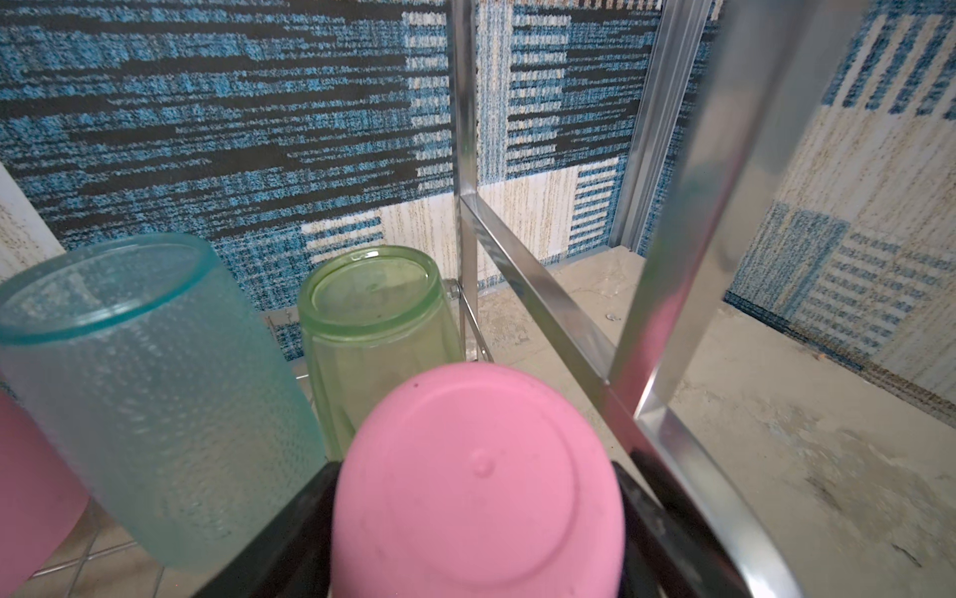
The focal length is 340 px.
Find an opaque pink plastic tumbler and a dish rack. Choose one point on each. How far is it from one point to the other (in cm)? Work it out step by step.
Opaque pink plastic tumbler: at (479, 495), depth ≈ 6.7 cm
Dish rack: at (781, 44), depth ≈ 4.5 cm
Offset across the image ≈ 8.0 cm
Depth offset = 6.7 - 4.5 = 2.2 cm
Total distance = sqrt(offset across the image^2 + depth offset^2) = sqrt(8.0^2 + 2.2^2) = 8.3 cm
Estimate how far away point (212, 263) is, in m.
0.119
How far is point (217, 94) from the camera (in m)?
0.226
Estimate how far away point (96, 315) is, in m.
0.095
